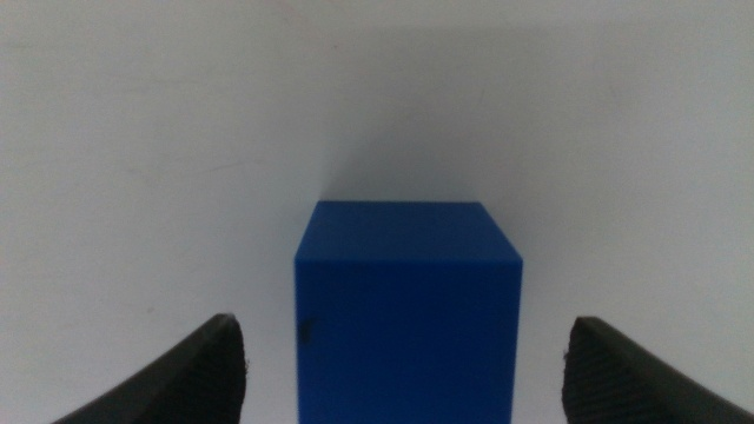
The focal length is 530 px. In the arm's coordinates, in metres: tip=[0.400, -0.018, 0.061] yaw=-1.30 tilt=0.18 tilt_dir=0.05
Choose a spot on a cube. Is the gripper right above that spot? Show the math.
Cube: at (405, 309)
Spot straight below the gripper: (401, 357)
Error right in the picture ~ 0.001 m
Error up in the picture ~ 0.011 m
Picture right, in the arm's axes = (cos(yaw), sin(yaw)) = (cos(-1.30), sin(-1.30)) = (0.267, -0.964)
Picture up, in the arm's axes = (-sin(yaw), cos(yaw)) = (0.964, 0.267)
Move = error right * picture right + error up * picture up = 0.001 * (0.267, -0.964) + 0.011 * (0.964, 0.267) = (0.011, 0.002) m
Target = tip + move = (0.400, -0.018) + (0.011, 0.002) = (0.411, -0.016) m
Distance to move = sqrt(0.011**2 + 0.002**2) = 0.011 m
Lined up (within 0.02 m)? 0.011 < 0.02, so yes
